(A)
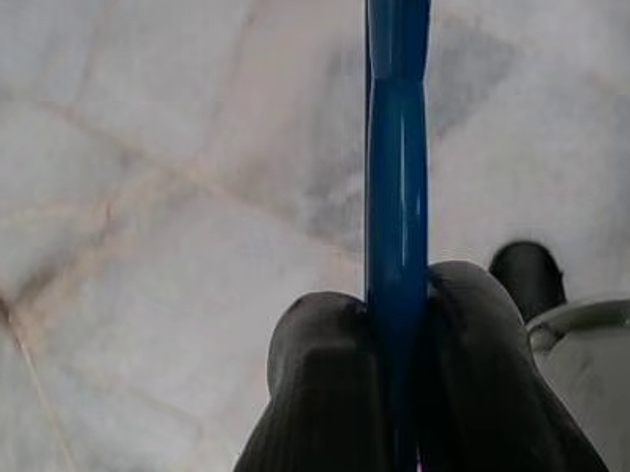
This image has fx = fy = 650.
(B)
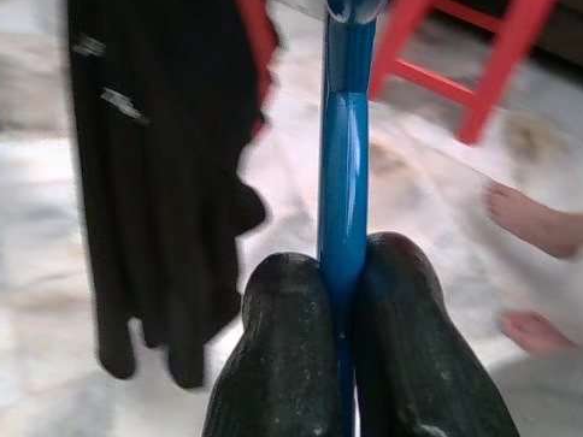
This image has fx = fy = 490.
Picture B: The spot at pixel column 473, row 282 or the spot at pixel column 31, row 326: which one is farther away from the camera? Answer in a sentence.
The spot at pixel column 473, row 282, it's more distant.

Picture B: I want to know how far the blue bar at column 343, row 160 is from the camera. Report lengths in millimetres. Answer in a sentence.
The camera is 91 mm from the blue bar at column 343, row 160.

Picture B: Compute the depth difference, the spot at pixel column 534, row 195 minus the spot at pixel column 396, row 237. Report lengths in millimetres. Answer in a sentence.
I'd say 1101 mm.

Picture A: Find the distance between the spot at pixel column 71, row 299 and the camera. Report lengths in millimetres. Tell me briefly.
Roughly 697 mm.

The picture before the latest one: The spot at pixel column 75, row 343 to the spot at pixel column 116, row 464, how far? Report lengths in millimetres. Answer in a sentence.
They're about 138 mm apart.

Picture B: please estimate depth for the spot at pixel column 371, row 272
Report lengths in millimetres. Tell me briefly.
86 mm.

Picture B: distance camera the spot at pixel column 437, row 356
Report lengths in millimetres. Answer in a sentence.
It's about 62 mm away.

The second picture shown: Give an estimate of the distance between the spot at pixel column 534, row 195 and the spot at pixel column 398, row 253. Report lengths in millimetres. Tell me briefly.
Just about 1252 mm.

